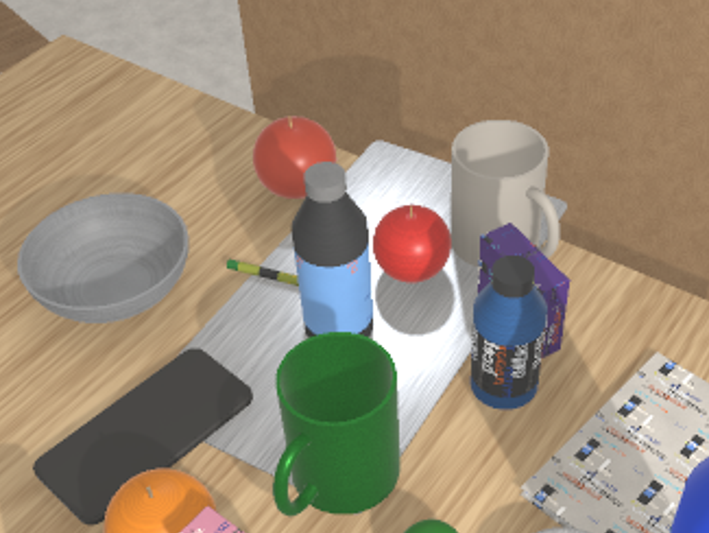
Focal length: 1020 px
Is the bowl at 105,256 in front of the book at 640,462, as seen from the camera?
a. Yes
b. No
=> b.
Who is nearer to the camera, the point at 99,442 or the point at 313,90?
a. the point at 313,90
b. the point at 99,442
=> b.
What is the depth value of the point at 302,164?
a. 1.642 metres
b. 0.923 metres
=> b.
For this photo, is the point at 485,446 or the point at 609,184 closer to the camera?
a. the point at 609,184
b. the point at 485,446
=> b.
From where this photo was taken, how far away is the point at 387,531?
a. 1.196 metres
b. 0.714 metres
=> b.
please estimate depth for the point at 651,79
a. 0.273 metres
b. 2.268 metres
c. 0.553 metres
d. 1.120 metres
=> d.
